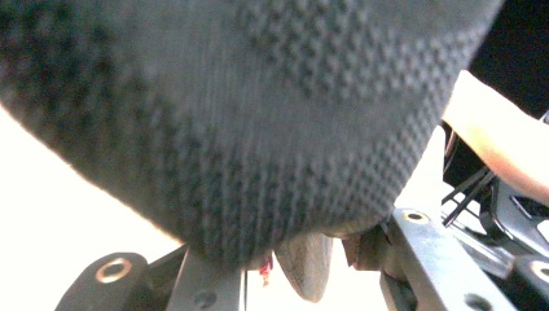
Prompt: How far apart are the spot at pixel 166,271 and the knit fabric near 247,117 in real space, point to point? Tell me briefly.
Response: About 1.7 in apart.

